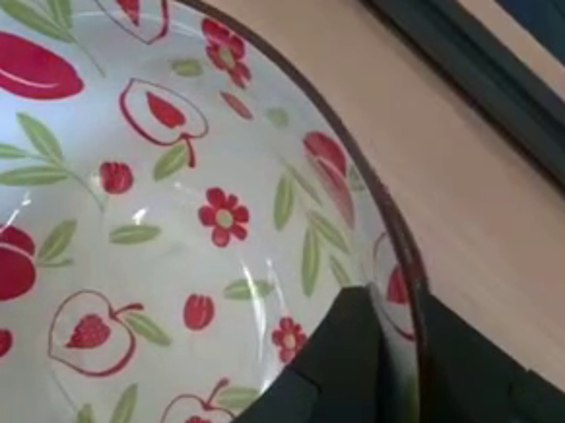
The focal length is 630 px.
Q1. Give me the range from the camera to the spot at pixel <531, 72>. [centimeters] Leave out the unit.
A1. 23.0

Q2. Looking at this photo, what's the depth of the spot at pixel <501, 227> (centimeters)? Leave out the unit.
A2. 23.0

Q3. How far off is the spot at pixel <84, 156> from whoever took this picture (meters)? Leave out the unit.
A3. 0.147

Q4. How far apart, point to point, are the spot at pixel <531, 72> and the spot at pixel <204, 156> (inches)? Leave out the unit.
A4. 5.8

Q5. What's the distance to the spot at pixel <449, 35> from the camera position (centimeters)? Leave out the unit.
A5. 23.7

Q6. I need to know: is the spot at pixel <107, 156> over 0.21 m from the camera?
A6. no

